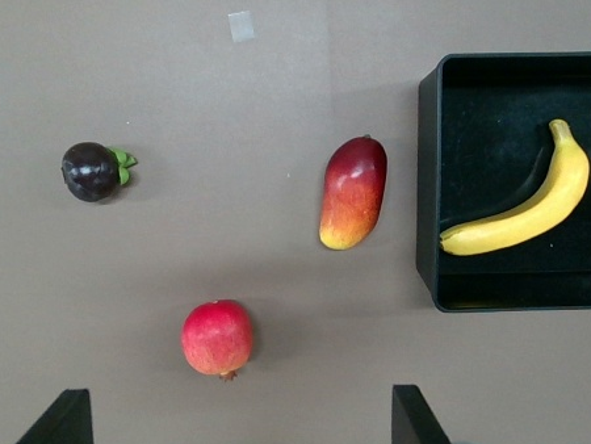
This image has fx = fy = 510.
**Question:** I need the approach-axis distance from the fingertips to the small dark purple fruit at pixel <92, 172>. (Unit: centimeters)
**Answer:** Around 36.1 cm.

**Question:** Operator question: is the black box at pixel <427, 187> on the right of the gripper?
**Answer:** Yes.

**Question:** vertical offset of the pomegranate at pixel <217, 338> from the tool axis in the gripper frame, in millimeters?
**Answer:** Down by 107 mm.

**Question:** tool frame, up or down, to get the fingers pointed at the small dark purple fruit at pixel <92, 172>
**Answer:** Up.

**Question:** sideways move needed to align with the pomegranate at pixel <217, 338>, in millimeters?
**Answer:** Left by 53 mm.

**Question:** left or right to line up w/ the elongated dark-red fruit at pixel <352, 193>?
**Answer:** Right.

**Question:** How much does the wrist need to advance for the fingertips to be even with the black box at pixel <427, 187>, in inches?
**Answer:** Around 14.2 in.

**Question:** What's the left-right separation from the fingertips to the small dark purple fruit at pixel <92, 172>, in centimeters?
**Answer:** Left by 17.9 cm.

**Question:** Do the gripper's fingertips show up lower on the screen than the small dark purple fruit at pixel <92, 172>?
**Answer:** Yes.

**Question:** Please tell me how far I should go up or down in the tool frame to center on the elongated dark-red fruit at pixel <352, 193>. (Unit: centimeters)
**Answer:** Up by 4.3 cm.

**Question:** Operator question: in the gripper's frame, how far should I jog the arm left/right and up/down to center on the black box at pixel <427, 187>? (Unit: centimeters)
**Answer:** Right by 16.3 cm, up by 4.9 cm.

